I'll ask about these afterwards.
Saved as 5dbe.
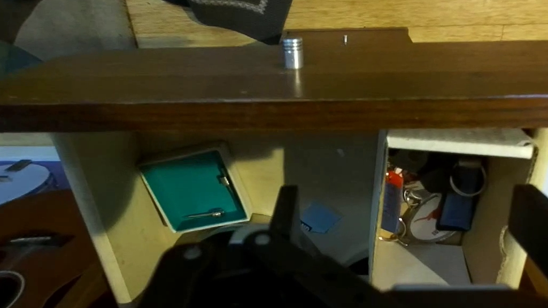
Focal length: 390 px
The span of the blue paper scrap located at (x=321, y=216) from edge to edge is twenty-nine millimetres.
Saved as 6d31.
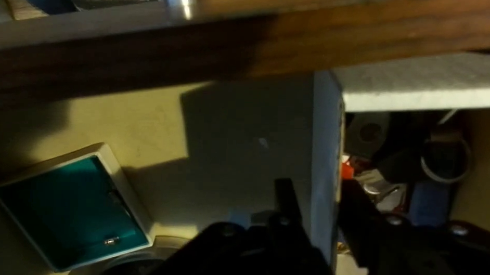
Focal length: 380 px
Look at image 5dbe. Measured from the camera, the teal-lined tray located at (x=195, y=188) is three hundred twenty-eight millimetres away.
